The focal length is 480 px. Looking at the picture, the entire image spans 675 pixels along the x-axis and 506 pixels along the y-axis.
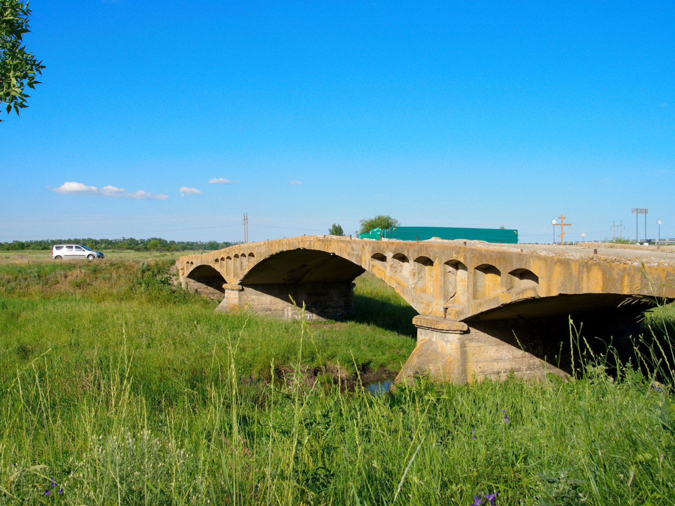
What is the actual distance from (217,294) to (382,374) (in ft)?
52.8

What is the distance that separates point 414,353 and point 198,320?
9.28 meters

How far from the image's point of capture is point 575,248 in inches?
365

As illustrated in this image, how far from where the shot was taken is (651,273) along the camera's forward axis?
6.09 meters

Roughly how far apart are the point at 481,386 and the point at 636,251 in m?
3.43

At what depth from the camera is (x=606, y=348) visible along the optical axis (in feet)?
34.1

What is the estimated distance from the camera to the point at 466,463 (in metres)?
3.01

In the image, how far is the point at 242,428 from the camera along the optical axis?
3.60 m

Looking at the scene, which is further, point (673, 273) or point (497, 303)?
point (497, 303)

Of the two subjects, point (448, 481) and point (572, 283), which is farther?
point (572, 283)

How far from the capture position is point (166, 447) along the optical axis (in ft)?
9.47

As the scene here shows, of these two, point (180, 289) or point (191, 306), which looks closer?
point (191, 306)

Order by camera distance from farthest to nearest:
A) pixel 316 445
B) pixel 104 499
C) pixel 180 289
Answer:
pixel 180 289
pixel 316 445
pixel 104 499

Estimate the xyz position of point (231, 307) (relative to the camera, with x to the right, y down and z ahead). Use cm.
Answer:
(-471, 240, 2089)

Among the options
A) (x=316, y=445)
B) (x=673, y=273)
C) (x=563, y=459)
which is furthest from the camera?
(x=673, y=273)

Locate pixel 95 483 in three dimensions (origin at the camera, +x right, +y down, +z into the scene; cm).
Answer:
(-114, 108, 218)

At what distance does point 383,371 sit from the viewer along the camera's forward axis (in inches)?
537

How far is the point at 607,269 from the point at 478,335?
3.67 meters

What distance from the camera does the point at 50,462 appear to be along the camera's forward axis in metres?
2.92

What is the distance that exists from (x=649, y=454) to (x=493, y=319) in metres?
8.01

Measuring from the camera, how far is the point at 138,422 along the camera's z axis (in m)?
3.06

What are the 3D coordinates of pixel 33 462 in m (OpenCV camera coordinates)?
(-2.04, 1.40, 3.09)

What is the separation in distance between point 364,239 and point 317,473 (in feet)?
34.2
